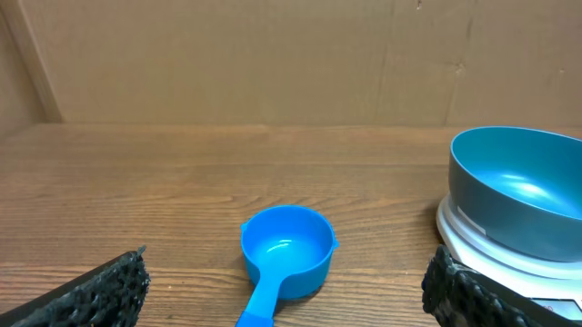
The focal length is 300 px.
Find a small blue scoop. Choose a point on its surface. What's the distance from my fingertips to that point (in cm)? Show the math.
Where the fingertips would meet: pixel (289, 268), depth ≈ 9.5 cm
Small blue scoop: pixel (289, 243), depth ≈ 31.6 cm
Ahead = object depth - fingertip depth = 31.6 - 9.5 = 22.1 cm
Right of the fingertips ≈ -0.2 cm
Down from the fingertips ≈ 5.2 cm
Distance = √(ahead² + right² + down²) = √(22.1² + (-0.2)² + 5.2²) = 22.7 cm
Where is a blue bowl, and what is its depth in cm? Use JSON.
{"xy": [516, 164], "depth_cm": 34.8}
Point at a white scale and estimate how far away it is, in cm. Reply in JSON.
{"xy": [546, 281], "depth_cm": 25.3}
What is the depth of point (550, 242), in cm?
23.2
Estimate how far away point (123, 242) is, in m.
0.328
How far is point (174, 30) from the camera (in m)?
0.531
